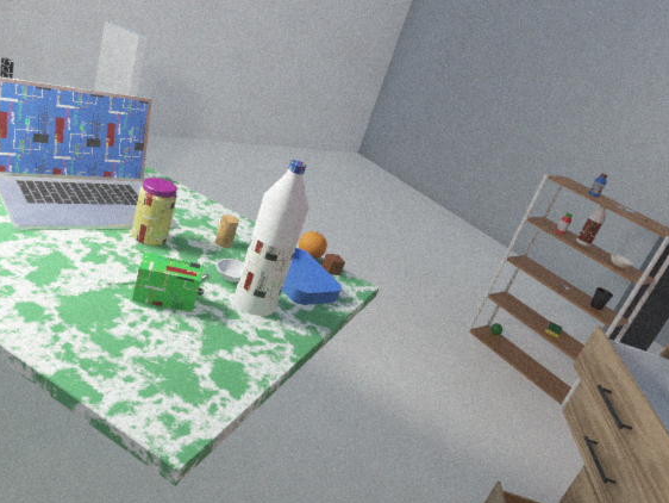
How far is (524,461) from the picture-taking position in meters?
2.377

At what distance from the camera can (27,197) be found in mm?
1242

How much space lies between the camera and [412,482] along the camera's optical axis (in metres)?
2.068

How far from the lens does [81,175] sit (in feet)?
4.604

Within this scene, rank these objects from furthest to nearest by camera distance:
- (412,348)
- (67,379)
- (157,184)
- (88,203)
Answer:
1. (412,348)
2. (88,203)
3. (157,184)
4. (67,379)

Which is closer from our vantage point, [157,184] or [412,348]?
[157,184]

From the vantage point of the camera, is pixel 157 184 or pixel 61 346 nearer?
pixel 61 346

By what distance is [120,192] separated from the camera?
1.410 meters

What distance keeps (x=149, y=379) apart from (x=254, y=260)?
0.310 metres

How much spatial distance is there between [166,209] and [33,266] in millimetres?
283

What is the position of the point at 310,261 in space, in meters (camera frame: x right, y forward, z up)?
(-0.059, 1.399, -0.024)

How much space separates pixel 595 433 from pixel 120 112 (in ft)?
4.982

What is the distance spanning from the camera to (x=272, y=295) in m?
1.139

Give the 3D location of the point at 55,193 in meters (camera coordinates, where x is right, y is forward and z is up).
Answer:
(-0.631, 1.297, 0.130)

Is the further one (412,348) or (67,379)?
(412,348)

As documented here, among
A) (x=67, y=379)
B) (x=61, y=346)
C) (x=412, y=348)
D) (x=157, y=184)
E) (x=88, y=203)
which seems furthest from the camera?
(x=412, y=348)

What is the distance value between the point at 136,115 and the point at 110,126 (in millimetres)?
72

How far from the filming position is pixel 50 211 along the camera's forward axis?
4.010 feet

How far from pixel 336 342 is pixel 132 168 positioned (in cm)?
147.0

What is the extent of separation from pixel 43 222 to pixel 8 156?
0.768 feet

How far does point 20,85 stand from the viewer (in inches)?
49.55

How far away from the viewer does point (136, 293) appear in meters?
1.054

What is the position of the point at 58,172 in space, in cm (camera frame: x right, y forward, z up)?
(-65.6, 136.7, 18.9)
